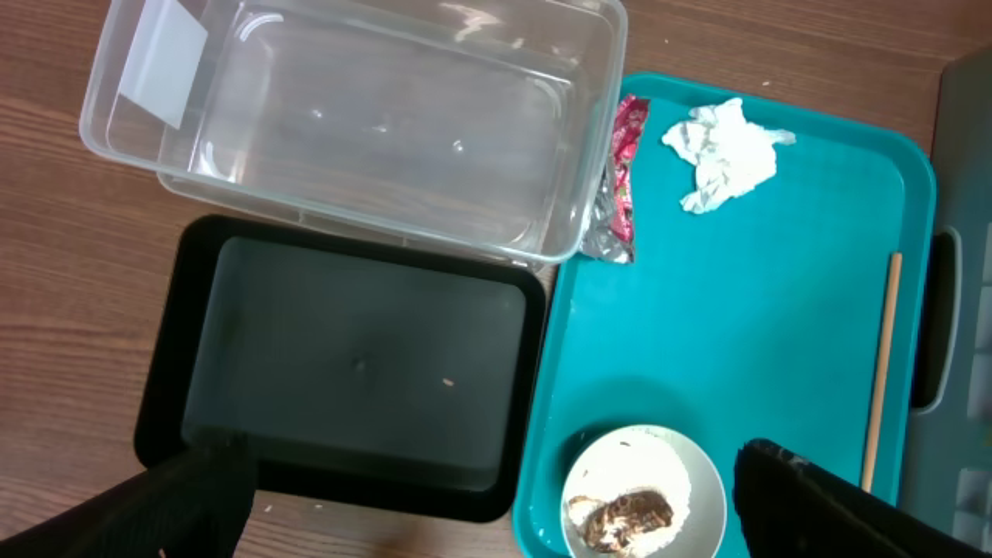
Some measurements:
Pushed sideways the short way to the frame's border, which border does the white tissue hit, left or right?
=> right
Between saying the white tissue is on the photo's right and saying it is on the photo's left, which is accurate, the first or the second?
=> the first
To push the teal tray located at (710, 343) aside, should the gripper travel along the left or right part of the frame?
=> right
